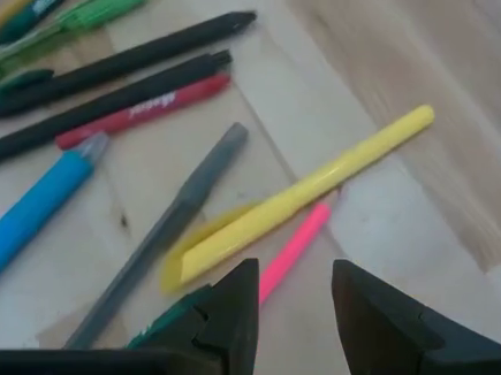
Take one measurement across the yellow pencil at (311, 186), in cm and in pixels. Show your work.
Real size ≈ 13.1 cm
Opposite edges: (173, 274), (432, 111)
Apparent size = √((432 - 173)² + (274 - 111)²) = 306 px
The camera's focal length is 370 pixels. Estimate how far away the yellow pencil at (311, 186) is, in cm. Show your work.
Depth = focal length × real size / apparent size = 370 × 13.1 / 306 = 15.8 cm
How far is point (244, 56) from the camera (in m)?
0.185
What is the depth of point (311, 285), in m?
0.155
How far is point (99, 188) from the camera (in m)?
0.175
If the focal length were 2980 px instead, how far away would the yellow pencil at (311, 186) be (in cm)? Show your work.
Depth = focal length × real size / apparent size = 2980 × 13.1 / 306 = 127.6 cm
